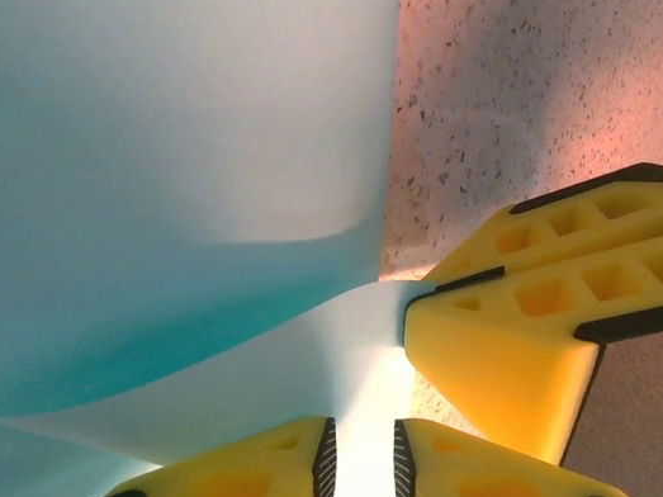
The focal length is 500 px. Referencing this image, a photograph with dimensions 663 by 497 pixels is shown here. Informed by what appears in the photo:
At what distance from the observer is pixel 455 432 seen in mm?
79

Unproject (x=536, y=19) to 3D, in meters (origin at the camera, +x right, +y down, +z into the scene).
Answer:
(0.063, -0.071, 0.150)

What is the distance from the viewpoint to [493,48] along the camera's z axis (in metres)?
0.137

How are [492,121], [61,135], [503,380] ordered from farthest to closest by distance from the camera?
[492,121] → [503,380] → [61,135]

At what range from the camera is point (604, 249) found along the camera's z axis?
9.9 cm

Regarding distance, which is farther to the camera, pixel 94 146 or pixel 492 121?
pixel 492 121

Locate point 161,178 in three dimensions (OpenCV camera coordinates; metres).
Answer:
(-0.027, -0.011, 0.081)

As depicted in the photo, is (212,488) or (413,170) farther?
(413,170)

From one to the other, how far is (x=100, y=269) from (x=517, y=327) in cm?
7.0

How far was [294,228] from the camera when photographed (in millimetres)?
103

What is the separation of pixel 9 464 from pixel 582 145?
21.4cm

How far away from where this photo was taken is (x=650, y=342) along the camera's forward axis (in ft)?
0.244

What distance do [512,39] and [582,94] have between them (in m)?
0.066

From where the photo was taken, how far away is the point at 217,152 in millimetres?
86

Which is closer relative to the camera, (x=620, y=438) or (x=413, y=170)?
(x=620, y=438)

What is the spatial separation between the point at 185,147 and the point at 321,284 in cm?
4.5

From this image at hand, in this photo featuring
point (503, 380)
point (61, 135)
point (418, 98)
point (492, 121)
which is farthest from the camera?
point (492, 121)

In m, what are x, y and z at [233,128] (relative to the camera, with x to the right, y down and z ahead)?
(-0.017, -0.021, 0.087)

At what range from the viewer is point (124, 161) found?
0.076 meters

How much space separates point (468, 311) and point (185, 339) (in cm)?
5.4

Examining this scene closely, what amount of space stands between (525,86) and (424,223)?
6.1 cm

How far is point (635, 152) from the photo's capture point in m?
0.260

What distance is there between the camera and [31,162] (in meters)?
0.068
